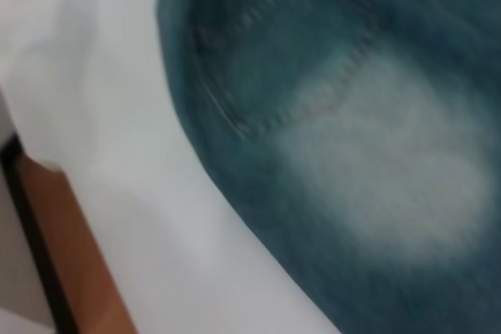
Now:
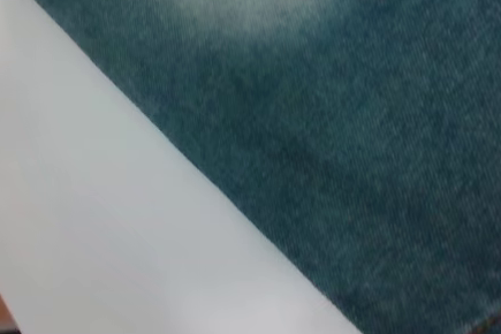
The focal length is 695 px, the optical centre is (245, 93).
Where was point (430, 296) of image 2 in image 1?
out of view
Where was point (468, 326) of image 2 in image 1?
out of view
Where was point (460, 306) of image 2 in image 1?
out of view
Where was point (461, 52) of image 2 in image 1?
out of view
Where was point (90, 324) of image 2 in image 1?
out of view
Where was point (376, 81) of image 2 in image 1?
out of view
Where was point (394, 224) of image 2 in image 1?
out of view
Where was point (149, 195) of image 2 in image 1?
out of view
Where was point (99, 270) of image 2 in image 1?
out of view
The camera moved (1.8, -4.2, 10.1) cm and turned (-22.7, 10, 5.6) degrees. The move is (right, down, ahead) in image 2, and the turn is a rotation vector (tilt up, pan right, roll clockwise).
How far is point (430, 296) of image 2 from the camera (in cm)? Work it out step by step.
Same point in image 1: out of view, so can't triangulate
Depth by eye ≈ 19.8 cm
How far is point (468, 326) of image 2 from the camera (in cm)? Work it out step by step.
Same point in image 1: out of view, so can't triangulate
Depth by eye ≈ 19.1 cm
